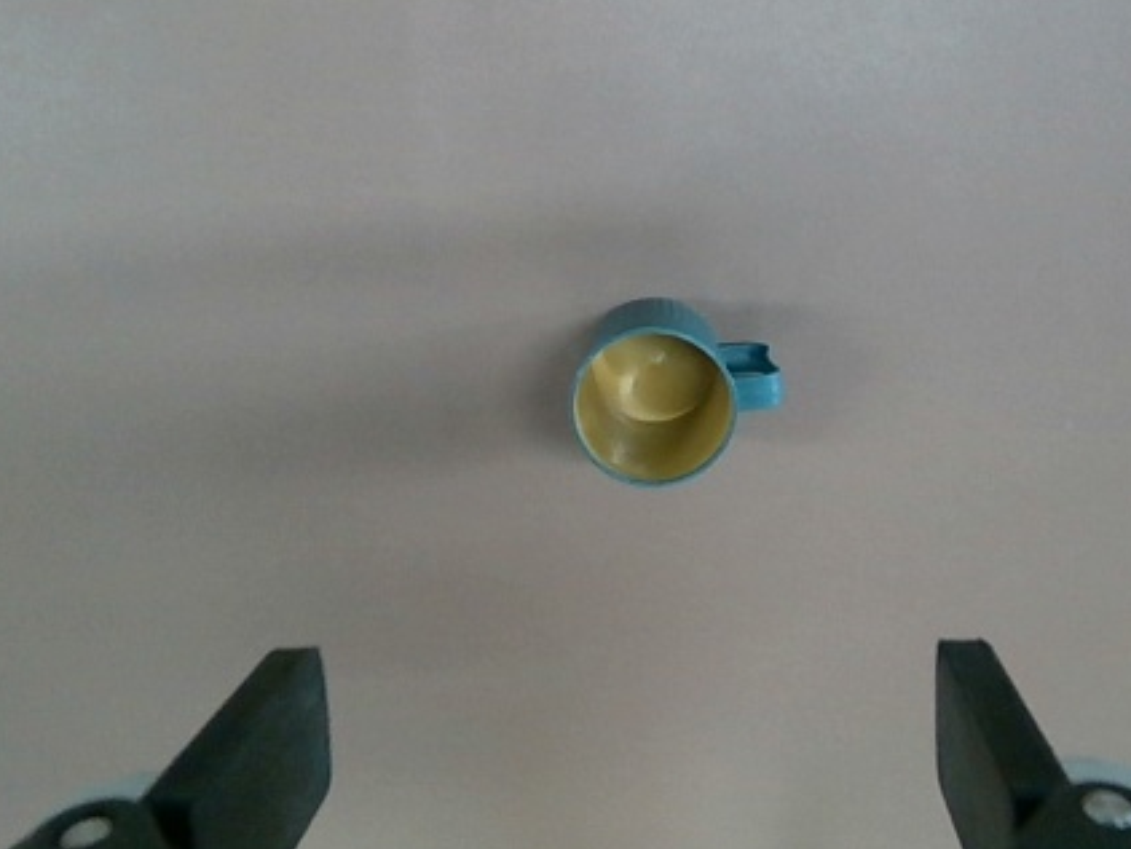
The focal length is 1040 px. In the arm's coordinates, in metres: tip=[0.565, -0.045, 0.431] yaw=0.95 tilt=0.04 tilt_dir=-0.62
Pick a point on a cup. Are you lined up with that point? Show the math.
Cup: pixel (660, 395)
Spot straight below the gripper: (674, 269)
Error right in the picture ≈ -0.009 m
Error up in the picture ≈ -0.072 m
Picture right, in the arm's axes = (cos(yaw), sin(yaw)) = (cos(0.95), sin(0.95)) = (0.582, 0.813)
Picture up, in the arm's axes = (-sin(yaw), cos(yaw)) = (-0.813, 0.582)
Move = error right · picture right + error up · picture up = -0.009 · (0.582, 0.813) + (-0.072) · (-0.813, 0.582) = (0.053, -0.049) m
New position = tip + move = (0.565, -0.045) + (0.053, -0.049) = (0.618, -0.094) m
Length of the move = √(0.053² + (-0.049)²) = 0.072 m
Lined up (within 0.02 m)? 0.072 ≥ 0.02, so no
